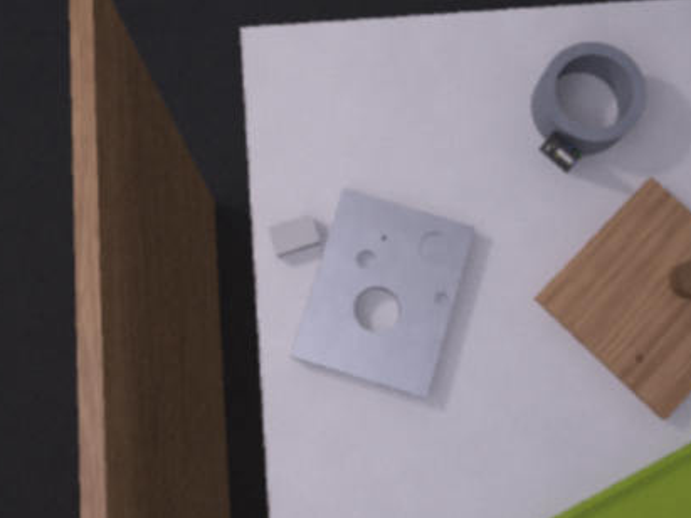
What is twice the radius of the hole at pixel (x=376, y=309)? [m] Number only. 0.045
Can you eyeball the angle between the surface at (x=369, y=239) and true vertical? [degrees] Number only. 90
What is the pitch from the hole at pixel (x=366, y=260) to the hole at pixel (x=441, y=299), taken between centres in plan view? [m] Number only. 0.081
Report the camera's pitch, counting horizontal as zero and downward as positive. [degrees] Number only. 80
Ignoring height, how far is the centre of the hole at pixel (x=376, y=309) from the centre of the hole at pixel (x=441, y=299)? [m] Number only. 0.063
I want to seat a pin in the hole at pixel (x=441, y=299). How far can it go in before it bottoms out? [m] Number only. 0.005
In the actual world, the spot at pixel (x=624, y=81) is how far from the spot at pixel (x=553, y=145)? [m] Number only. 0.098
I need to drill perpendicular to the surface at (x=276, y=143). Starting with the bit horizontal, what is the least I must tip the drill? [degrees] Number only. 90
